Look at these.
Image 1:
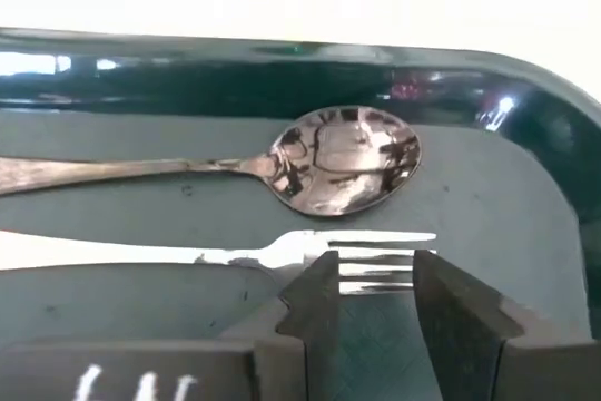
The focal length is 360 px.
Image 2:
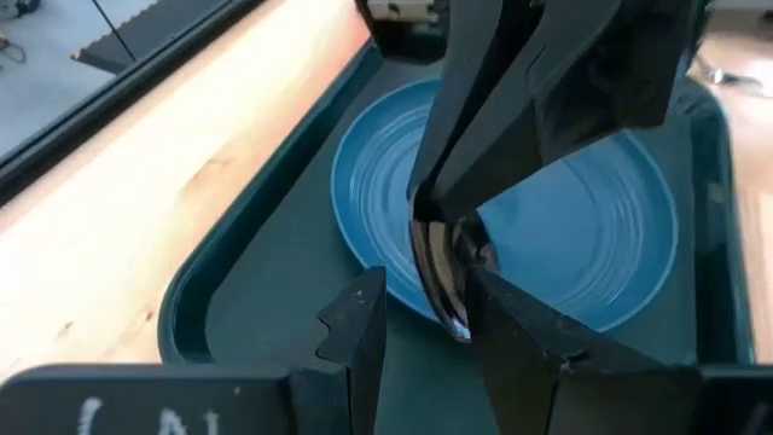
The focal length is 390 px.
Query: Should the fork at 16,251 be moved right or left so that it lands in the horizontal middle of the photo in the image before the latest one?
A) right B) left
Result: A)
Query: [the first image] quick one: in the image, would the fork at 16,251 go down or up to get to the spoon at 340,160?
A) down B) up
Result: B)
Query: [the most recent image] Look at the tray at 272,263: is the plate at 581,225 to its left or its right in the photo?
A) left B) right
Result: B)
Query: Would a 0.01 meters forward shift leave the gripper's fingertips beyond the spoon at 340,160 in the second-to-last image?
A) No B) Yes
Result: A)
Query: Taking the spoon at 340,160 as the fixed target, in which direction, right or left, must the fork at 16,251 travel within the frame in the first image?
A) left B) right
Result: B)
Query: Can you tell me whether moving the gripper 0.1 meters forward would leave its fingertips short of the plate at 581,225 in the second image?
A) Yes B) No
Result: A)
